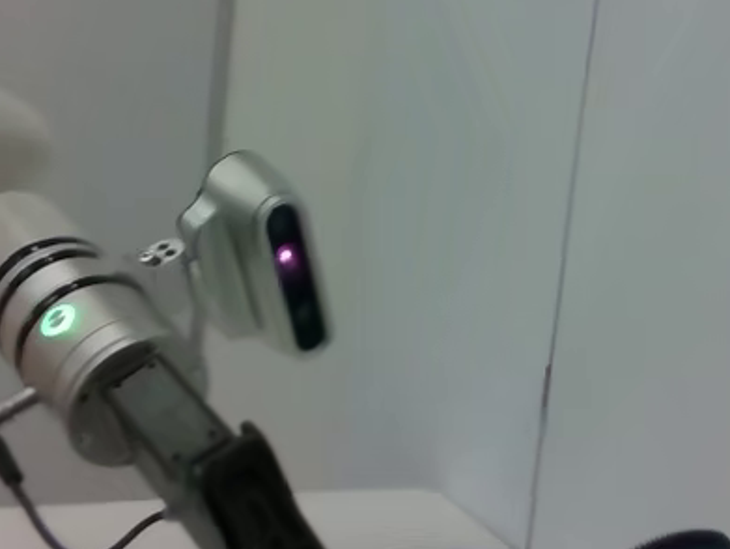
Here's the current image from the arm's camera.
<question>Is the spot at pixel [394, 415] farther from the camera than the spot at pixel [103, 68], or is it the other way around?</question>
<answer>The spot at pixel [103, 68]</answer>
<question>Check whether the distance from the camera to the spot at pixel [305, 443] is below 300 centimetres. (Y/N)</question>
<answer>Y</answer>
<question>What is the depth value of the spot at pixel [2, 290]? (Unit: cm) No need to be exact.</question>
<answer>52 centimetres</answer>
<question>From the camera's viewpoint, is the spot at pixel [224, 25] closer in than the spot at pixel [598, 253]? (Y/N)</question>
<answer>N</answer>
